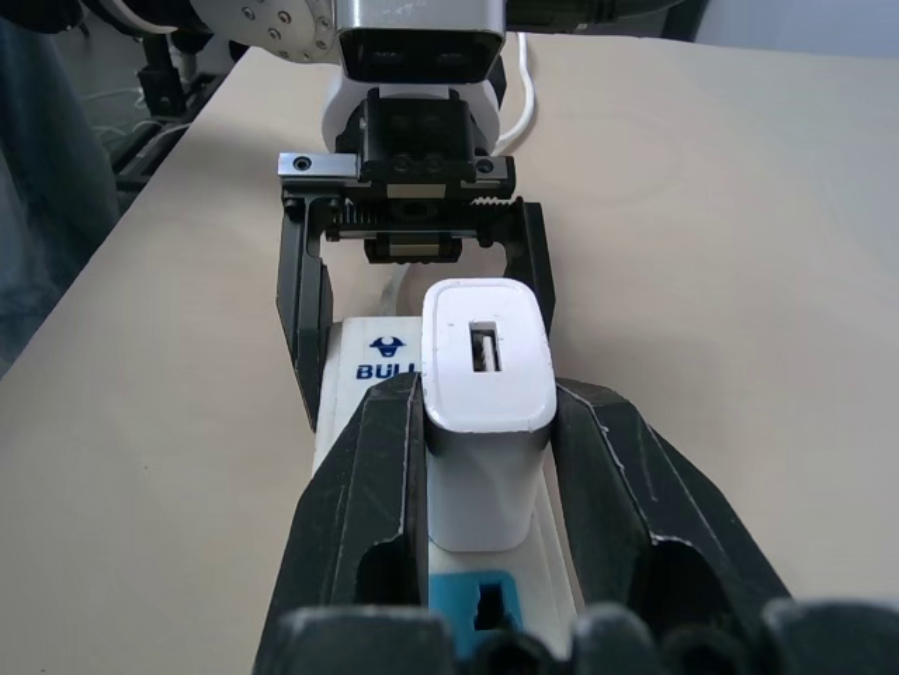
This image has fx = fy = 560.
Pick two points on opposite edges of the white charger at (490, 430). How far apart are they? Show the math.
Physical span ≈ 5.4 cm
Edge pixels: (483, 278), (496, 549)
Span in the image = √((496 − 483)² + (549 − 278)²) = 271 px
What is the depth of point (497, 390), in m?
0.092
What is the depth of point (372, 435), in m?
0.074
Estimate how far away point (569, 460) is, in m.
0.087
